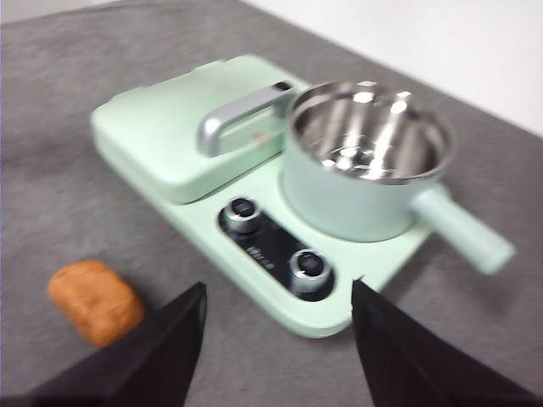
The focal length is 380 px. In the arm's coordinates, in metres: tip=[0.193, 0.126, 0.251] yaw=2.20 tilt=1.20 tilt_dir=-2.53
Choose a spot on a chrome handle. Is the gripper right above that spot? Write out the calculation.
Chrome handle: at (276, 95)
Spot straight below the gripper: below the picture
Offset right in the picture ≈ 0.002 m
Offset up in the picture ≈ 0.310 m
Picture right, in the arm's axes = (cos(yaw), sin(yaw)) = (cos(2.20), sin(2.20)) = (-0.589, 0.808)
Picture up, in the arm's axes = (-sin(yaw), cos(yaw)) = (-0.808, -0.589)
Move = offset right × picture right + offset up × picture up = 0.002 × (-0.589, 0.808) + 0.310 × (-0.808, -0.589) = (-0.252, -0.181) m
New position = tip + move = (0.193, 0.126) + (-0.252, -0.181) = (-0.059, -0.055) m
Distance to move = √((-0.252)² + (-0.181)²) = 0.310 m
Lined up (within 0.02 m)? 0.310 ≥ 0.02, so no
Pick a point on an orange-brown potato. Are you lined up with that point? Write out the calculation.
Orange-brown potato: at (104, 309)
Spot straight below the gripper: below the picture
Offset right in the picture ≈ -0.130 m
Offset up in the picture ≈ 0.101 m
Picture right, in the arm's axes = (cos(yaw), sin(yaw)) = (cos(2.20), sin(2.20)) = (-0.589, 0.808)
Picture up, in the arm's axes = (-sin(yaw), cos(yaw)) = (-0.808, -0.589)
Move = offset right × picture right + offset up × picture up = -0.130 × (-0.589, 0.808) + 0.101 × (-0.808, -0.589) = (-0.005, -0.165) m
New position = tip + move = (0.193, 0.126) + (-0.005, -0.165) = (0.188, -0.039) m
Distance to move = √((-0.005)² + (-0.165)²) = 0.165 m
Lined up (within 0.02 m)? 0.165 ≥ 0.02, so no
